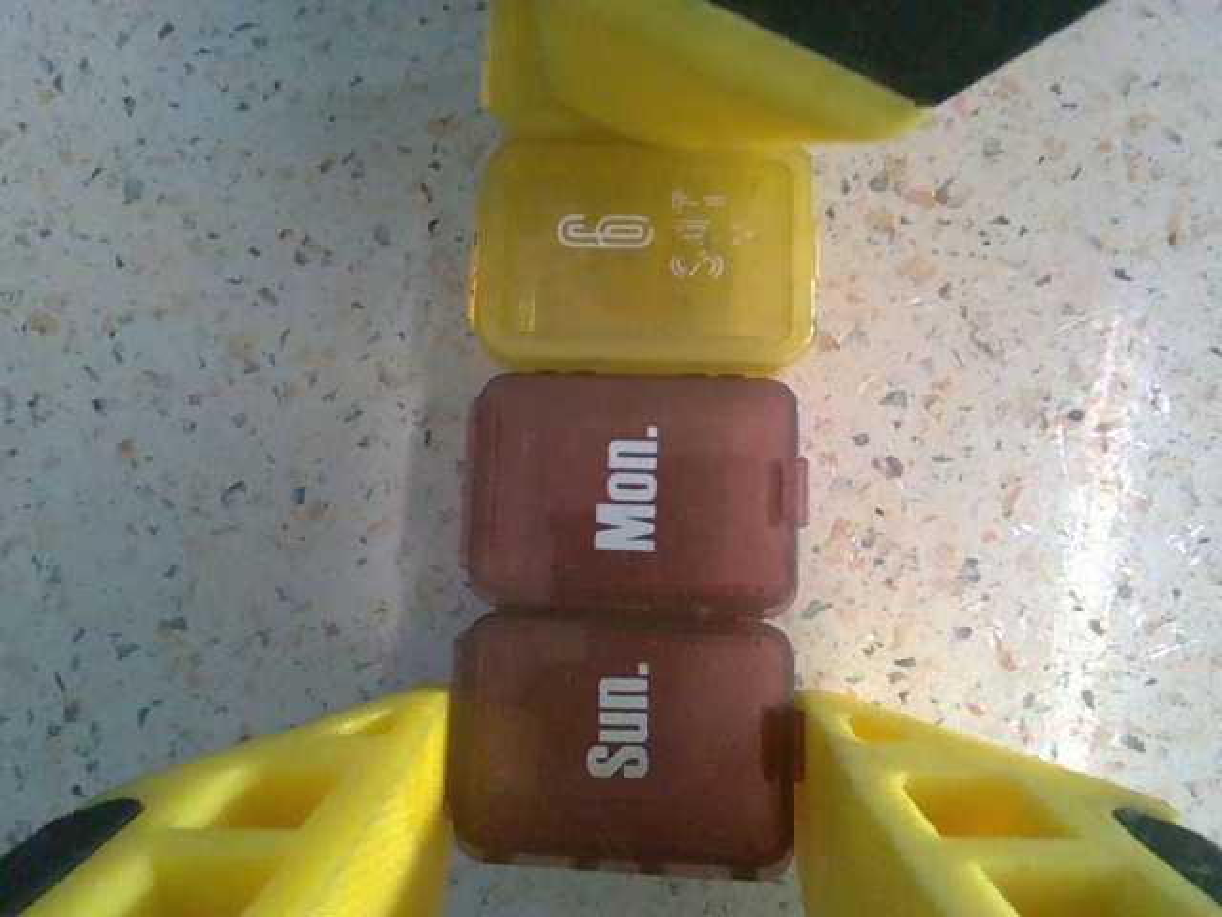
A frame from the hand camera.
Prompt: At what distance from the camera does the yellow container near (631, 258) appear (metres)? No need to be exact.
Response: 0.09 m

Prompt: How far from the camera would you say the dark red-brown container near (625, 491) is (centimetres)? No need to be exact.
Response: 9 cm

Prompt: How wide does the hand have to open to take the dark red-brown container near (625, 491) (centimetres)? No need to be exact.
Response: 3 cm

